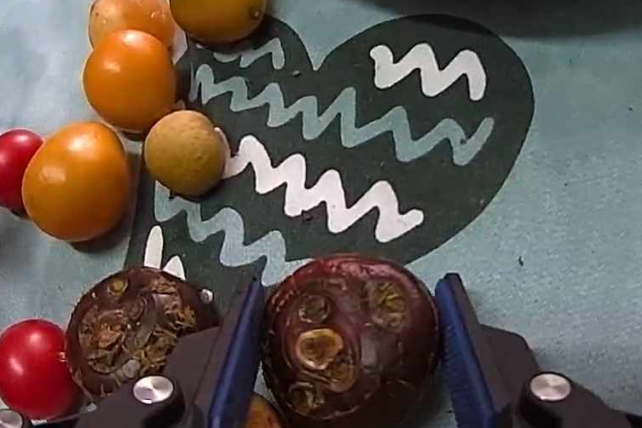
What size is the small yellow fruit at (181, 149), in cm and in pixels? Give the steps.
True size: about 2.8 cm
Endpoints: (159, 119), (211, 189)
Size in the image = sqrt((211 - 159)^2 + (189 - 119)^2) = 87 px
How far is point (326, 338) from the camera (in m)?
0.11
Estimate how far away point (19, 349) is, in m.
0.12
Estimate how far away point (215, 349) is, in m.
0.09
